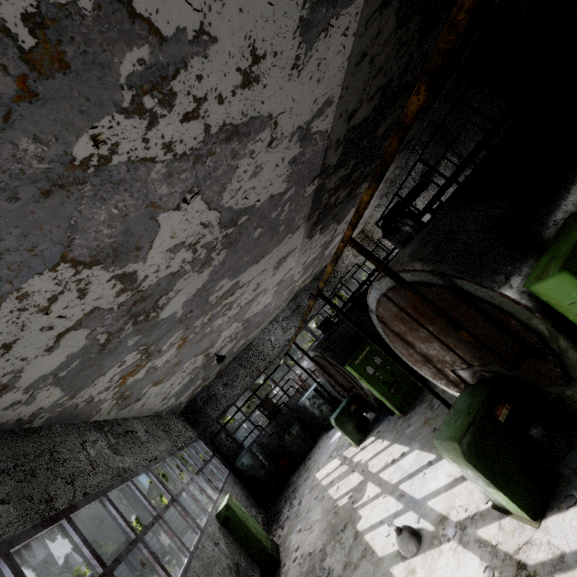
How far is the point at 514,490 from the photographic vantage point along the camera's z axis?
161 inches

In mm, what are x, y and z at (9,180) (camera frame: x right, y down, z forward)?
(-2623, -1012, 2749)

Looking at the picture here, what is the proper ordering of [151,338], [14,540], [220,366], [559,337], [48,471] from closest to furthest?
[559,337]
[14,540]
[48,471]
[151,338]
[220,366]

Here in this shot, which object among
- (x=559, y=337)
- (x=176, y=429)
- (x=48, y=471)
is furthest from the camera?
(x=176, y=429)

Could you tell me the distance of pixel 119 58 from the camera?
9.07 ft

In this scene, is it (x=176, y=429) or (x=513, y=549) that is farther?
(x=176, y=429)

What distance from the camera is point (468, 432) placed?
4.31 m

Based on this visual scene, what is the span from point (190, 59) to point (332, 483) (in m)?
12.5

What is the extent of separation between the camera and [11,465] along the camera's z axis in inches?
188

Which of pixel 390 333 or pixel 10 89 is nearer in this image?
pixel 10 89

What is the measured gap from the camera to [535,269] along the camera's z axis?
11.3 feet

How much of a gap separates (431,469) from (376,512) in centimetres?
182

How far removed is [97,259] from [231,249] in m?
3.50

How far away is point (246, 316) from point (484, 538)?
1065 cm

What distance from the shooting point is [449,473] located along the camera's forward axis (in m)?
6.05

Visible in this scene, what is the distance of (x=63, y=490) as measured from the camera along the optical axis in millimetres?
5252

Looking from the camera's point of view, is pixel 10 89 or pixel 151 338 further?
pixel 151 338

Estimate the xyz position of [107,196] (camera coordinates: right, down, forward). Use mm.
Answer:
(-2267, -1154, 3666)

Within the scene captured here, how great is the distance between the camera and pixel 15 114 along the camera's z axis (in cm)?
246

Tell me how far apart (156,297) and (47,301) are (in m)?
2.21

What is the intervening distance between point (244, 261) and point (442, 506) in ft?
23.7

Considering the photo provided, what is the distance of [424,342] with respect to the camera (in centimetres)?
564

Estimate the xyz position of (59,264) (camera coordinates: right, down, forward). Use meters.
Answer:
(-2.97, -0.32, 3.80)
